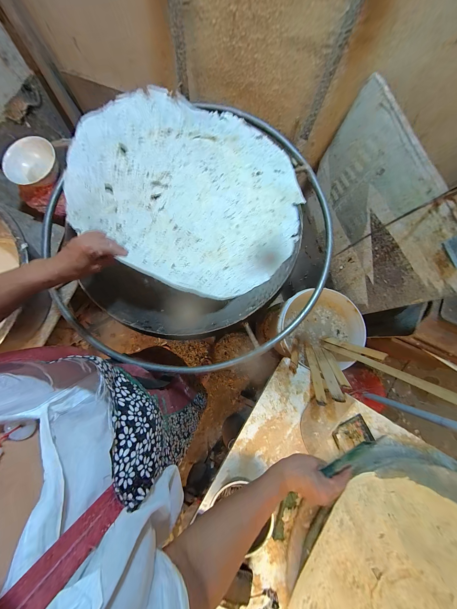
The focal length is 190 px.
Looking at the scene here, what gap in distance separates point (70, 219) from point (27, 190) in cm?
45.7

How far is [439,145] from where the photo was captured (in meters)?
0.593

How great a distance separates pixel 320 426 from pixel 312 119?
927 millimetres

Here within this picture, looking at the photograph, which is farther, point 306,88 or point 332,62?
point 306,88

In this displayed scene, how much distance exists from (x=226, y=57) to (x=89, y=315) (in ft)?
4.625

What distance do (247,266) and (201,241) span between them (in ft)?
0.450

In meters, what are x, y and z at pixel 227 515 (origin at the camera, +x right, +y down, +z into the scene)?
(-0.001, 0.365, 0.335)

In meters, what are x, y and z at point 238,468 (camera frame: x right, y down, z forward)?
(0.030, 0.489, 0.576)

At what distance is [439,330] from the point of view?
2.629 feet

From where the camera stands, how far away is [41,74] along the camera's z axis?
0.870m

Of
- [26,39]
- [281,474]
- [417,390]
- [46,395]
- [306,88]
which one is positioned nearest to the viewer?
[46,395]

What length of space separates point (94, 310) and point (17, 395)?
1.314 meters

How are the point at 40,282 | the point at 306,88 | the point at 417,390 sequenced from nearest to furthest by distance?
the point at 40,282
the point at 306,88
the point at 417,390

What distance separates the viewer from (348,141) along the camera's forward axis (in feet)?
2.002

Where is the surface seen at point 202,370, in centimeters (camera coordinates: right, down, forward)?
(-6.4, 16.4, 48.2)

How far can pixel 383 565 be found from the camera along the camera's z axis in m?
0.492

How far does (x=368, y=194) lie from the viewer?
60.4 centimetres

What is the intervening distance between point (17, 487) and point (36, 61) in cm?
151.0

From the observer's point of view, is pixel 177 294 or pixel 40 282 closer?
pixel 40 282

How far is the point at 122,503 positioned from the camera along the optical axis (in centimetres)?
17.4

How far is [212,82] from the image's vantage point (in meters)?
0.658

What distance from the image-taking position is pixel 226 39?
0.559 meters

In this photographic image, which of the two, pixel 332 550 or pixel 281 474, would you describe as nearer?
pixel 281 474
